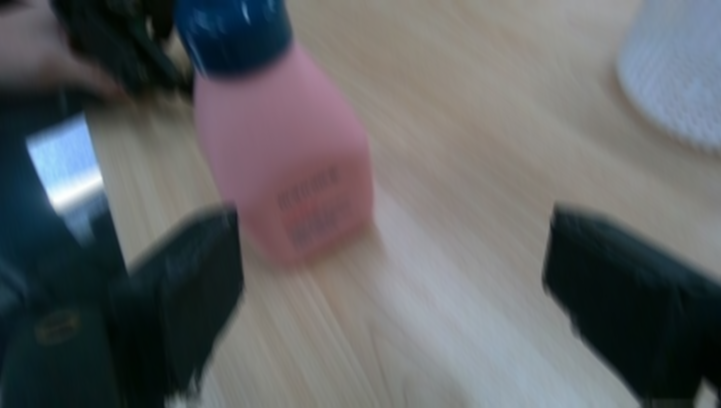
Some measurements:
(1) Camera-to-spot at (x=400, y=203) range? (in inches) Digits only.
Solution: 8.8
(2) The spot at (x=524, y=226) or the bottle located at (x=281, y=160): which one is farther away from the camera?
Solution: spot at (x=524, y=226)
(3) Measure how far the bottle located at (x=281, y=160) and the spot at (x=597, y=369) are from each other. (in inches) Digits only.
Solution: 6.4
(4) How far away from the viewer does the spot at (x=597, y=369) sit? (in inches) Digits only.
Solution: 6.3
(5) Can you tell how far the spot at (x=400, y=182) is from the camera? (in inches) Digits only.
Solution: 9.1
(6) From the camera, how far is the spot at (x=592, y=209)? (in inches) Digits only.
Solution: 8.0
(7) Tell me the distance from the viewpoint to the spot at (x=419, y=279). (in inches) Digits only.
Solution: 7.6
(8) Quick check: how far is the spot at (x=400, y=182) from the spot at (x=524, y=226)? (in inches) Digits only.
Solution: 3.0
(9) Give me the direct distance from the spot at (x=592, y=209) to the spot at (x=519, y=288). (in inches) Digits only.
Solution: 2.6
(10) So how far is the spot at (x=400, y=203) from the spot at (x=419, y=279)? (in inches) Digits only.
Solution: 2.0
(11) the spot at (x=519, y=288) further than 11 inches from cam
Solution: No
